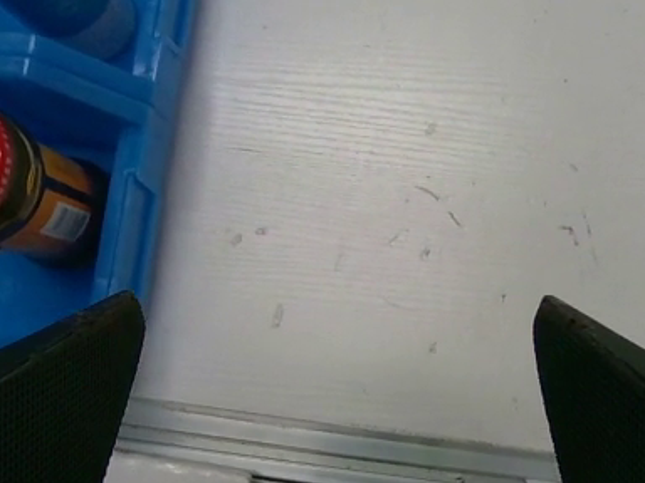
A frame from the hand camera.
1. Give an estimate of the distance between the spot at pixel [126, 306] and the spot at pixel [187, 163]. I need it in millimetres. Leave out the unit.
271
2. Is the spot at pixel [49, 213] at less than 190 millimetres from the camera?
no
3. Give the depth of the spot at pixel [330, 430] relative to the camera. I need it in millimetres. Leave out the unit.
378
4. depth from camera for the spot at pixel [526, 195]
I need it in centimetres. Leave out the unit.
38.2
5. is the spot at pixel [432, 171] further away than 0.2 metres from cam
yes
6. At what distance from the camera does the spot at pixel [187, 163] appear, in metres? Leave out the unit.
0.408
